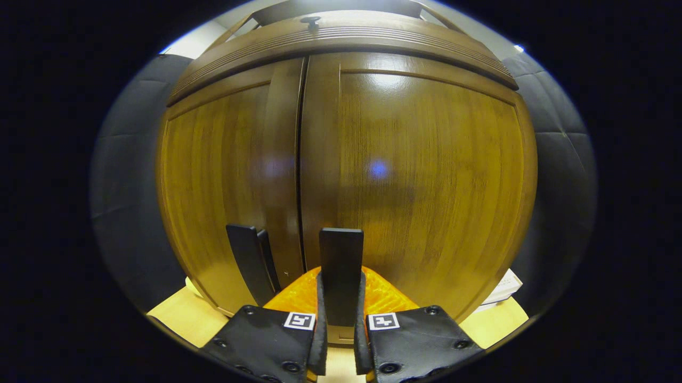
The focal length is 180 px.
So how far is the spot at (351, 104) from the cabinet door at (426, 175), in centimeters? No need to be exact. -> 9 cm
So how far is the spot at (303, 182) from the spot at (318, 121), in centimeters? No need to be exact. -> 6 cm
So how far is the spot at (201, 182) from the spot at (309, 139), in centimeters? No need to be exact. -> 14 cm
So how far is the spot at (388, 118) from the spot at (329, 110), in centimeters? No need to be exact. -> 5 cm
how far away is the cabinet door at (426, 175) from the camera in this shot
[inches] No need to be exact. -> 5 in
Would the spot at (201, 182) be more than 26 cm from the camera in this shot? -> No
